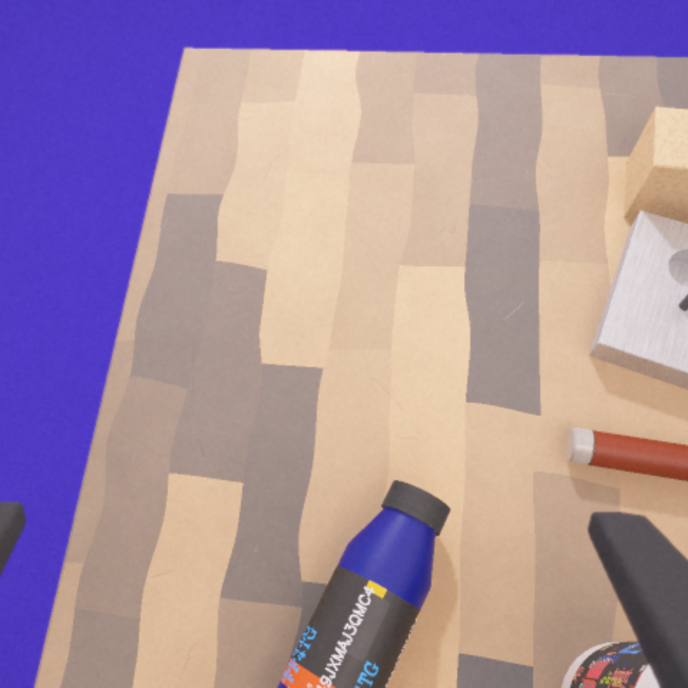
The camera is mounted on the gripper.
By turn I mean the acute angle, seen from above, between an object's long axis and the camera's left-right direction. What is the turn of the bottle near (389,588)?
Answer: 63 deg
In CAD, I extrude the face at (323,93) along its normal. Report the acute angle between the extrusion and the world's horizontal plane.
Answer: 90 deg
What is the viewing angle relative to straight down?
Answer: 23 deg
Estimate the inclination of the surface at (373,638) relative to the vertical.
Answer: 68 deg
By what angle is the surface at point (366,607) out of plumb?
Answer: 89 deg
